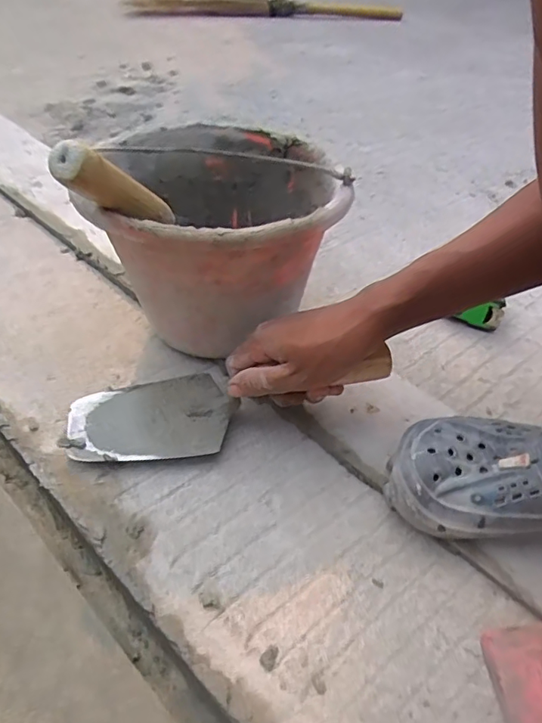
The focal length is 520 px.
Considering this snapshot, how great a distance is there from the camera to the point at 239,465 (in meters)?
0.456

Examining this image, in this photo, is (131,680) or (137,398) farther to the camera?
(137,398)

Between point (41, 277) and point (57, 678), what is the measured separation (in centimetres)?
45.7

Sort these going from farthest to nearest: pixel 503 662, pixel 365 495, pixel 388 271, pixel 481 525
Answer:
pixel 388 271, pixel 365 495, pixel 481 525, pixel 503 662

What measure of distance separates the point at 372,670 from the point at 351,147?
874 millimetres

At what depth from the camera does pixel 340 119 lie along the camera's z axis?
42.69 inches

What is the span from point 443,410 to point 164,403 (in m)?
0.268

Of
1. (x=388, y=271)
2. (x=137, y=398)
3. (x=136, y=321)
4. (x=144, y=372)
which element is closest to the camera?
(x=137, y=398)

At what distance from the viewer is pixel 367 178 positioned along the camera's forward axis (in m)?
0.886

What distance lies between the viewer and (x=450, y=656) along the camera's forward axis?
338mm

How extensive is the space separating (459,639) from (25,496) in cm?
37.2

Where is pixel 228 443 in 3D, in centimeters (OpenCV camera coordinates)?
(-3.5, 7.5, 46.9)

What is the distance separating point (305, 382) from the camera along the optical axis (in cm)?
41.3

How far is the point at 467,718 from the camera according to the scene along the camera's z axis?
30.9 cm

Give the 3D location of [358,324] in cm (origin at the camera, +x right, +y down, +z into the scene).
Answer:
(6.9, -2.7, 39.9)

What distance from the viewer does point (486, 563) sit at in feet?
1.239

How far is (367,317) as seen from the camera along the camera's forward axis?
0.397 meters

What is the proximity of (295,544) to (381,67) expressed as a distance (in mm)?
1317

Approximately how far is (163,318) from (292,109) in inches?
29.24

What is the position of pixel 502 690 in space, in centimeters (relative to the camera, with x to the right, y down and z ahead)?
(14.7, 20.8, 30.5)

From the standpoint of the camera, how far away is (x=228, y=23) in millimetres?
1598

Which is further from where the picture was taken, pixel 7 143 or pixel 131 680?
pixel 7 143
